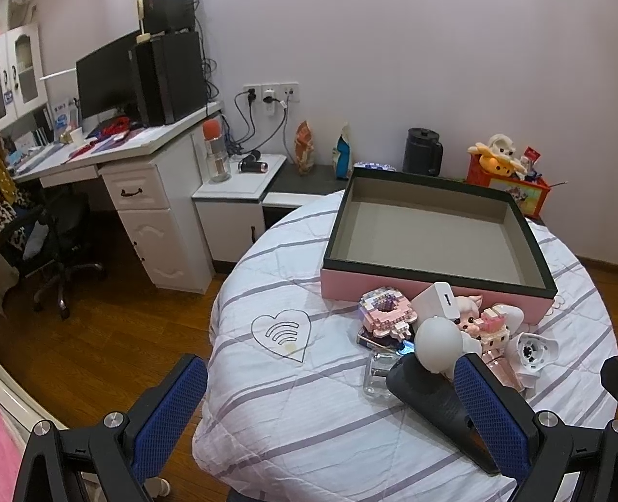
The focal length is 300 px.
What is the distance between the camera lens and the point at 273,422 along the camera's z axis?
0.236m

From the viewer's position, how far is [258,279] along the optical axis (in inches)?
14.63

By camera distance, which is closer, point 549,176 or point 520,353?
point 520,353

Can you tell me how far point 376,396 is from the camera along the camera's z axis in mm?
248

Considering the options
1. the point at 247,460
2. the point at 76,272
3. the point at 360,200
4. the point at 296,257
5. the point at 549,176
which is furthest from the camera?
the point at 76,272

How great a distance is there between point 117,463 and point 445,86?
53.10 inches

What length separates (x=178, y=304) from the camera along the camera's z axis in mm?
1288

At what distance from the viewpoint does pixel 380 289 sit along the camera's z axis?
1.015 ft

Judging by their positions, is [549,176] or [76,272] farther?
[76,272]

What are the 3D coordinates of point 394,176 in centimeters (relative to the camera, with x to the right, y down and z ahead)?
(14.0, -12.6, 47.2)

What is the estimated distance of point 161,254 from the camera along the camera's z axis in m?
1.180

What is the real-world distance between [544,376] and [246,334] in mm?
341

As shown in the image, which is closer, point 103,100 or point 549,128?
point 549,128

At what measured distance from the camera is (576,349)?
0.808ft

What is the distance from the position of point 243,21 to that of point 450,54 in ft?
2.840

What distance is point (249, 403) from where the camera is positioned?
25.3cm

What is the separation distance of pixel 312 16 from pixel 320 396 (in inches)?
50.50

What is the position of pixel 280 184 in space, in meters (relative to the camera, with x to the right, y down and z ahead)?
(-0.119, -0.275, 1.216)

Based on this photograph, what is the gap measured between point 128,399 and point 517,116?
2.015 meters

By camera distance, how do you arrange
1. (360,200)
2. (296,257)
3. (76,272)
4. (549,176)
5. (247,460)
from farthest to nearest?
(76,272) → (549,176) → (360,200) → (296,257) → (247,460)

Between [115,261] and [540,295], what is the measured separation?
1.930m

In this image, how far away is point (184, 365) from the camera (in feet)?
0.314

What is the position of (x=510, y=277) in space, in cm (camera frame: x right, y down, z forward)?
(28.3, 3.3, 35.0)
